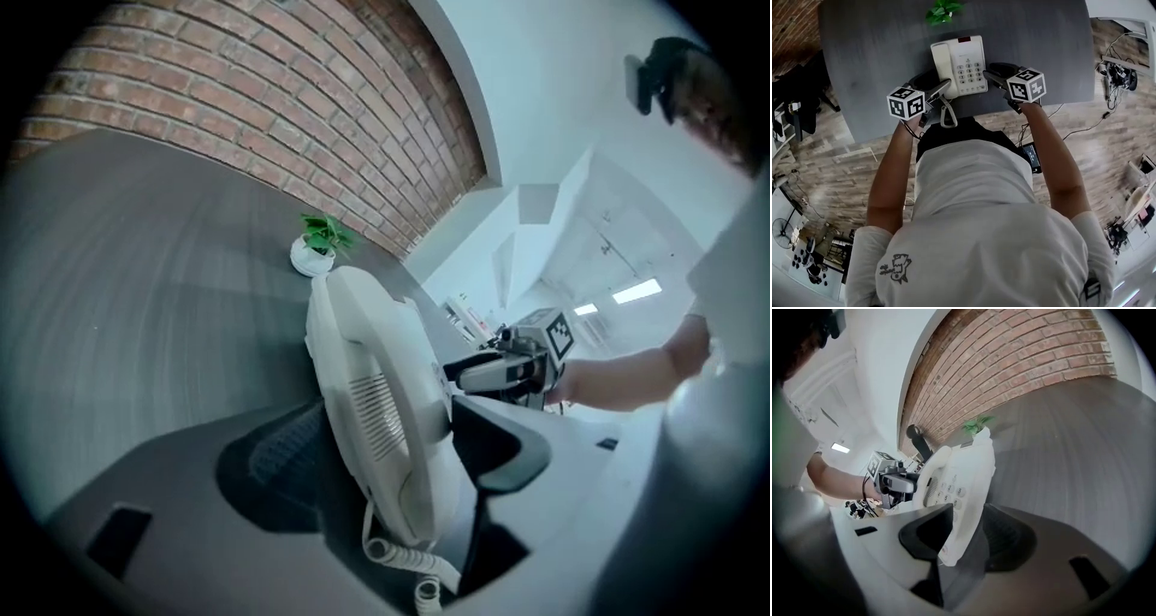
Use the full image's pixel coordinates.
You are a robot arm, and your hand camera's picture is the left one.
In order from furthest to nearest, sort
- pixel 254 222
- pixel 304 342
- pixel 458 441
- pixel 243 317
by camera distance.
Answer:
pixel 254 222, pixel 304 342, pixel 243 317, pixel 458 441

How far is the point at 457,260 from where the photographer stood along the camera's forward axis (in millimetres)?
946

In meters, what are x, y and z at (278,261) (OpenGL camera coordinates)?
(-0.146, 0.067, -0.224)

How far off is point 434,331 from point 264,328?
0.448 metres

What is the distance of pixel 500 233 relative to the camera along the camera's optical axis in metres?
0.970

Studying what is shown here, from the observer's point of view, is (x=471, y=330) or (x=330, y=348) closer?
(x=330, y=348)

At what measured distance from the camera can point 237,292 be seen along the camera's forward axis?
0.147 meters

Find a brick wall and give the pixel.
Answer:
(301, 108)

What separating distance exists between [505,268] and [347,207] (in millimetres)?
2142

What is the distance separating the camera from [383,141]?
0.471m

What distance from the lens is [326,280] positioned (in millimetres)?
112

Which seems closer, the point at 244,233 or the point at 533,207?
the point at 244,233

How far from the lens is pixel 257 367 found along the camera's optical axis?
11.9cm

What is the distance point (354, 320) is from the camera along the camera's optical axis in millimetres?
96

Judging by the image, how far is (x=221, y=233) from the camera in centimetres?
17.4

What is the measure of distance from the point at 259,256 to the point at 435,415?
9.98 inches

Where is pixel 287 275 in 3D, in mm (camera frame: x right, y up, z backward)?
(-128, 47, -221)

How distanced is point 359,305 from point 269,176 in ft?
1.893
